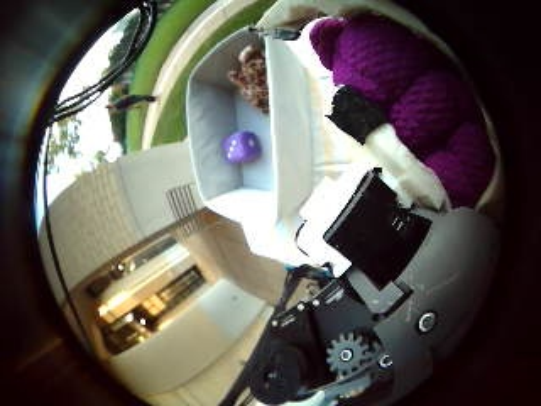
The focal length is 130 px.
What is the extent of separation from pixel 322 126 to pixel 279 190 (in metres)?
0.19

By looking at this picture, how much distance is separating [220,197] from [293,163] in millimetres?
230

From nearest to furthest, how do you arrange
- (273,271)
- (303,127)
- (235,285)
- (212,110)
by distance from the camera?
(303,127)
(212,110)
(273,271)
(235,285)

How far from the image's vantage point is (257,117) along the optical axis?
0.991 ft

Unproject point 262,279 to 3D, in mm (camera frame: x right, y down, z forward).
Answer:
(-130, 1580, 2280)

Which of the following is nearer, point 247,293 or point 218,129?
point 218,129

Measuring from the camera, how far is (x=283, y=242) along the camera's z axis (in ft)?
1.40

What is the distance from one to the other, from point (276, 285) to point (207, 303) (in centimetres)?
271.7

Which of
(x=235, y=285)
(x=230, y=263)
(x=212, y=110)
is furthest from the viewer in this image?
(x=235, y=285)

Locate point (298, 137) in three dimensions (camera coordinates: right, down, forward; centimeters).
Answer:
(4.8, -10.3, 19.9)

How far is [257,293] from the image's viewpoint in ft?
9.05

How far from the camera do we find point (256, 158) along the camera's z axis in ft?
1.14

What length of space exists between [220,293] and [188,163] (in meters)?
3.90

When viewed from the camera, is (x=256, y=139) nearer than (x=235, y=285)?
Yes

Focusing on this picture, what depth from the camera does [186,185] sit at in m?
1.08

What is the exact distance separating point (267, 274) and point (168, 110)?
161.91 inches

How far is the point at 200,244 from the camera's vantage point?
3.70m

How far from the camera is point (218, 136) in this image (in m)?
0.31

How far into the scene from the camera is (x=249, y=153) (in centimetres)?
29.7

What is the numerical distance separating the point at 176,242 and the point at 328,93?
23.893 ft

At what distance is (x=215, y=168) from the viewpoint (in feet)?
1.07

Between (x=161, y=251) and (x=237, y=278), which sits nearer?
(x=237, y=278)

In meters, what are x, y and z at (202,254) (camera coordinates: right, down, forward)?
(-2.451, 1.995, 4.128)
